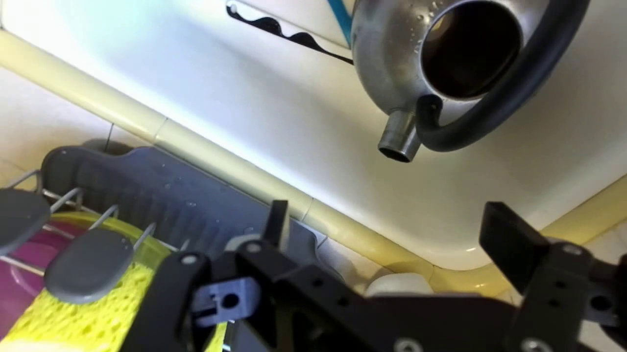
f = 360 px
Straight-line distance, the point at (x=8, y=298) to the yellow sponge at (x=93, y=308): 15.3 cm.
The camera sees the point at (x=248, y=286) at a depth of 11.1 cm.
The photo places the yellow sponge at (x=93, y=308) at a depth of 21.8 cm.
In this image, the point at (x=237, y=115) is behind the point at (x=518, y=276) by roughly 22.1 cm.
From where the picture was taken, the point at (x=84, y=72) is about 30.8 cm away.
